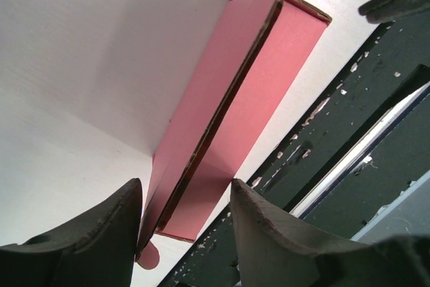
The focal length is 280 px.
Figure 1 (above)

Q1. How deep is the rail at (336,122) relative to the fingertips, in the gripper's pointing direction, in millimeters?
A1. 71 mm

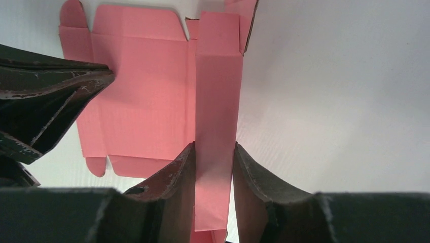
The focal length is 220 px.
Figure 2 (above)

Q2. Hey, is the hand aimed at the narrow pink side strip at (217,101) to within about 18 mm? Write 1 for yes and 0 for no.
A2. 0

